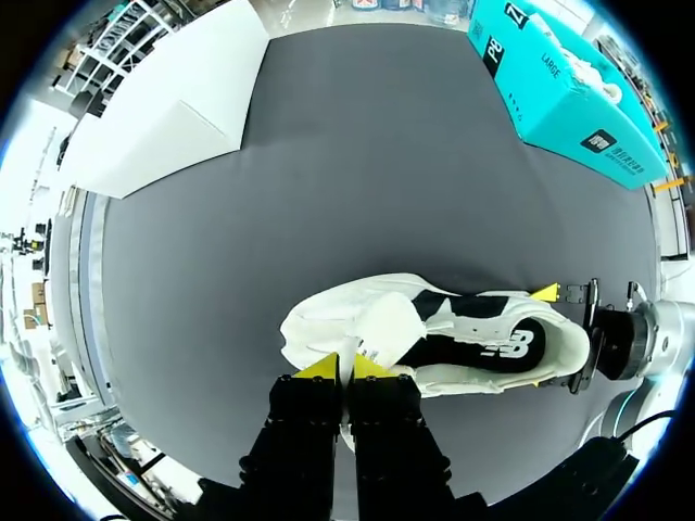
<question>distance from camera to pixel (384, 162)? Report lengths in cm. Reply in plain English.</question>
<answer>The depth of pixel (384, 162) is 24.1 centimetres.</answer>
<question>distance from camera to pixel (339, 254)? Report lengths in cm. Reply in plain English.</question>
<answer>The depth of pixel (339, 254) is 24.5 centimetres.</answer>
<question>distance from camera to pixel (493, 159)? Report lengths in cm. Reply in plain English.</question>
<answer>The depth of pixel (493, 159) is 22.2 centimetres.</answer>
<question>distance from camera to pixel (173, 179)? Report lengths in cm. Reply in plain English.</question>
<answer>The depth of pixel (173, 179) is 28.6 centimetres.</answer>
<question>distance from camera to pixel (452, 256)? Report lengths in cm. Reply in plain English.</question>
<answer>The depth of pixel (452, 256) is 22.9 centimetres.</answer>
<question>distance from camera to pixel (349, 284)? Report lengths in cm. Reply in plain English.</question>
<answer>The depth of pixel (349, 284) is 22.0 centimetres.</answer>
